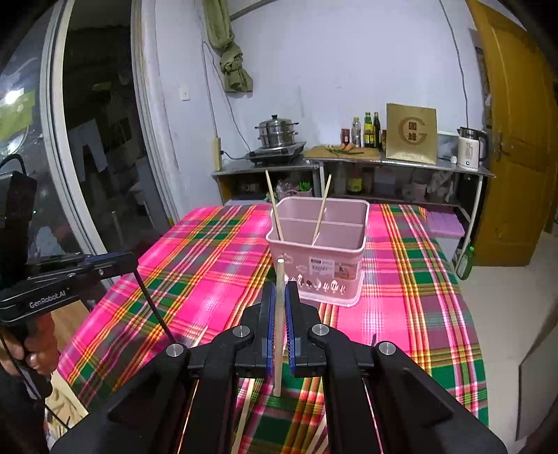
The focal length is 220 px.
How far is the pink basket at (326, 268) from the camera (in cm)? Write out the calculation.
Real size ≈ 13.6 cm
Opposite edges: (269, 246), (363, 254)
Apparent size = √((363 - 269)² + (254 - 246)²) = 94 px
Depth = focal length × real size / apparent size = 220 × 13.6 / 94 = 31.8 cm
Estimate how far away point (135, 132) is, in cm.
214.6
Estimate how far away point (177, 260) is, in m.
0.501
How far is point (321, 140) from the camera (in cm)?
148.3
